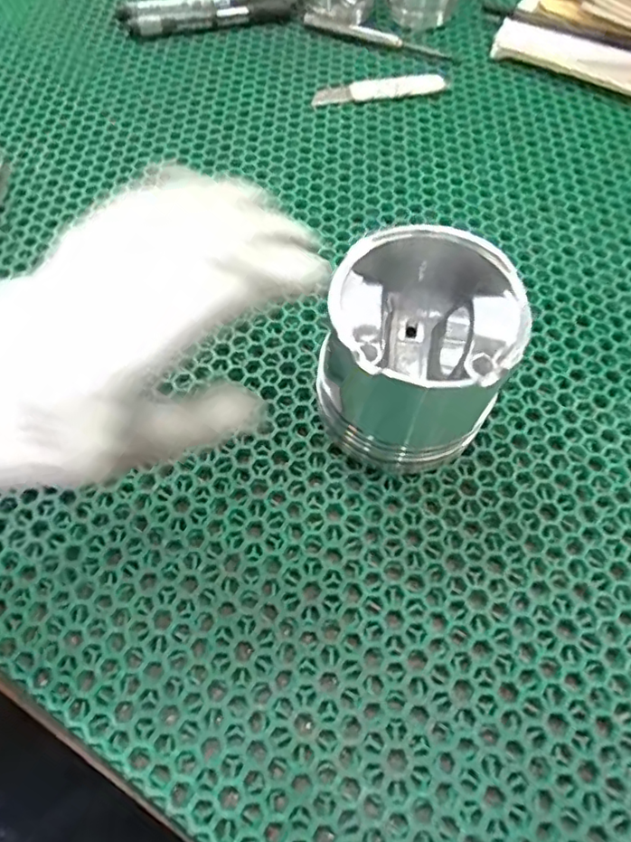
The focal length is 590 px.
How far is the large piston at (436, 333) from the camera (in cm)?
30.6
